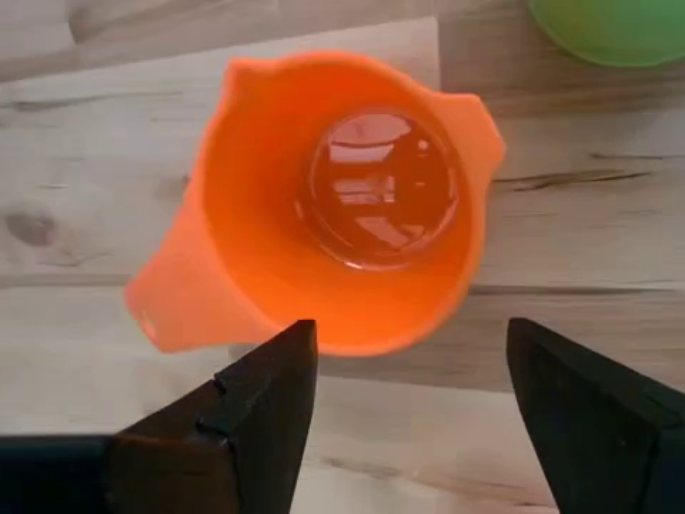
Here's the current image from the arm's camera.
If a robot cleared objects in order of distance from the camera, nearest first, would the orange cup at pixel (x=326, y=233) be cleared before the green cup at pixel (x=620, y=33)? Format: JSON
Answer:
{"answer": "no"}
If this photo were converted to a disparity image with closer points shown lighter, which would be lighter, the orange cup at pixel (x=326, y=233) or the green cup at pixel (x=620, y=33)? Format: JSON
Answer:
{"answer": "the green cup"}
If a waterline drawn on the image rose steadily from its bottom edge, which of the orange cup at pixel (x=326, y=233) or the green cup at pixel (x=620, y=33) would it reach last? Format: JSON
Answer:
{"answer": "the green cup"}
